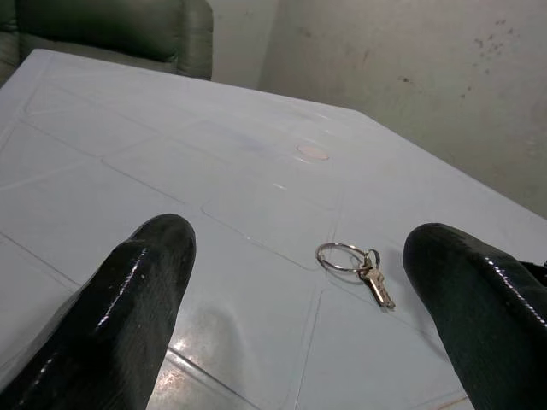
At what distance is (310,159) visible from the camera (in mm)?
494

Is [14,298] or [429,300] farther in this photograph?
[14,298]

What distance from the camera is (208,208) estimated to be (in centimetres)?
29.3

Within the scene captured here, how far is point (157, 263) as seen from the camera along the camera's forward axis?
0.243 ft

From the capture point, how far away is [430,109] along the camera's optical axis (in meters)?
1.01

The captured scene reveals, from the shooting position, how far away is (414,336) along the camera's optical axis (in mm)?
227

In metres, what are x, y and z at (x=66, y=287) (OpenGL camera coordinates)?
(-0.111, -0.043, -0.180)

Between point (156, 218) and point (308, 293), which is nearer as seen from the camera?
point (156, 218)

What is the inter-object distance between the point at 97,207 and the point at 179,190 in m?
0.07

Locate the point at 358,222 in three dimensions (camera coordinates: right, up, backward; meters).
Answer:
(0.081, -0.018, -0.352)

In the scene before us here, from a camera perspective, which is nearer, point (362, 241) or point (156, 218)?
point (156, 218)

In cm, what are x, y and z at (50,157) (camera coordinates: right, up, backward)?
(-19.3, 4.0, -29.3)

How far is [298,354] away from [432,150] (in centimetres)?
95.6

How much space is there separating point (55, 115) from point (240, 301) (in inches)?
12.39

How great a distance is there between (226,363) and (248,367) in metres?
0.01

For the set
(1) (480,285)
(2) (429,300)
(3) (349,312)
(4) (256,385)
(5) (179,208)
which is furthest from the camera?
(5) (179,208)

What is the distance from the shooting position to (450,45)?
38.06 inches

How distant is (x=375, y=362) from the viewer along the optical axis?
0.20 m

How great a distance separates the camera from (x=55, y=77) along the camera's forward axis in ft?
1.64

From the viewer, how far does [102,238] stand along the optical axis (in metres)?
0.22

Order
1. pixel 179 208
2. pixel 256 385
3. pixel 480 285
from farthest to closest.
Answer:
pixel 179 208 → pixel 256 385 → pixel 480 285

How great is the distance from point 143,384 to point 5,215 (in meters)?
0.20

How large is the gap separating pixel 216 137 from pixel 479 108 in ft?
2.55
